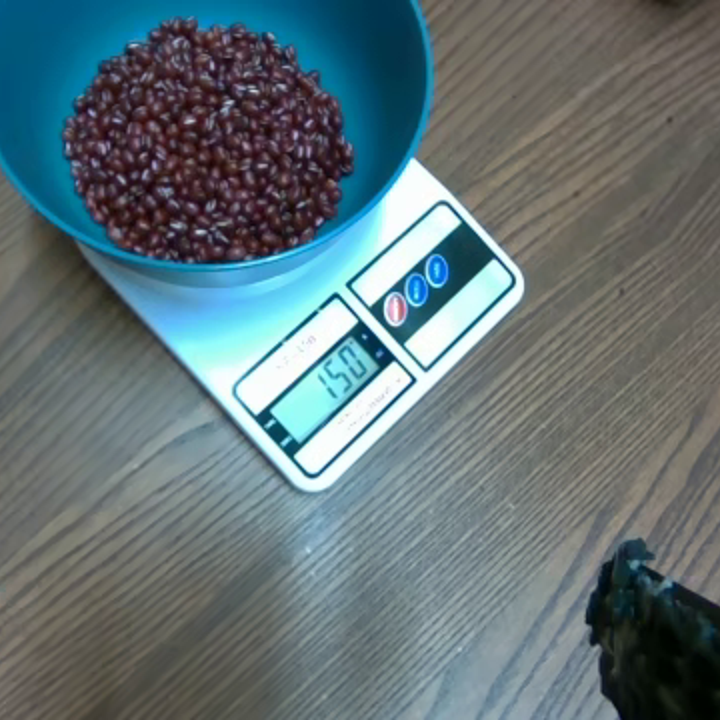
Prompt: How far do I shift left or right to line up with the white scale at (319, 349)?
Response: 1.0 cm right

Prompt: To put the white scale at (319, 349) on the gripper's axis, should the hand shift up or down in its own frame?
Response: down

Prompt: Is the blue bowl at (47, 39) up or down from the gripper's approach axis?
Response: up

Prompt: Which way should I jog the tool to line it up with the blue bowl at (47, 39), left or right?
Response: left

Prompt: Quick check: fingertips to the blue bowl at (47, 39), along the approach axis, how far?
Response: approximately 22.6 cm

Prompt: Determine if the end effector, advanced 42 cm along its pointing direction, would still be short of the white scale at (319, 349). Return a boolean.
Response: false

